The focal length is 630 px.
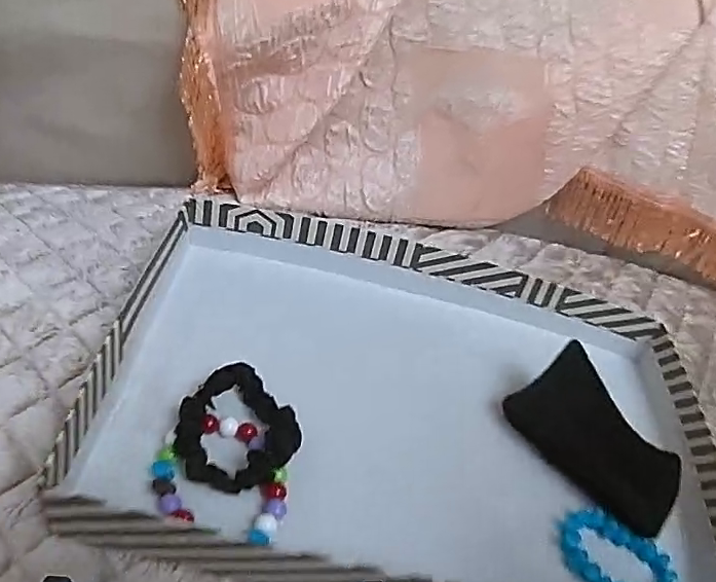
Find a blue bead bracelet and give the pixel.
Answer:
(614,565)

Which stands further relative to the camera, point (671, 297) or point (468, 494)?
point (671, 297)

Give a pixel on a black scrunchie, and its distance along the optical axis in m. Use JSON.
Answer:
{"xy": [238, 441], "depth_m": 0.285}

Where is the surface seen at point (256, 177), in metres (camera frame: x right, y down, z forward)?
(-0.073, -0.087, 0.473)

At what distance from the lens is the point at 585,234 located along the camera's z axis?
539 millimetres

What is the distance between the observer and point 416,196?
0.494 meters

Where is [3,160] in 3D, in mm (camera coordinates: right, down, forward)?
(-293, -127, 481)

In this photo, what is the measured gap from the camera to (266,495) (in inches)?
10.31

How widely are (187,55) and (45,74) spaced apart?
137 mm

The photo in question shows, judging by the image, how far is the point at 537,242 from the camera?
544mm

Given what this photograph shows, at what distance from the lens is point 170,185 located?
20.26 inches

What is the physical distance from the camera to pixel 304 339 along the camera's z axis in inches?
14.02

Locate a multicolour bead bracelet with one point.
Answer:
(219, 508)

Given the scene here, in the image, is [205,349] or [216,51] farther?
[216,51]

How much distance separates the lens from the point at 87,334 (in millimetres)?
329

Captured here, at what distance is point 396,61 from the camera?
1.526 ft

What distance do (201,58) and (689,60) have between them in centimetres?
39.0

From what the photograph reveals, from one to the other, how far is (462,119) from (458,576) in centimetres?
33.5

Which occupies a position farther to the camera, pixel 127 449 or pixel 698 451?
pixel 698 451

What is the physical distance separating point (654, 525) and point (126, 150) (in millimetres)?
463
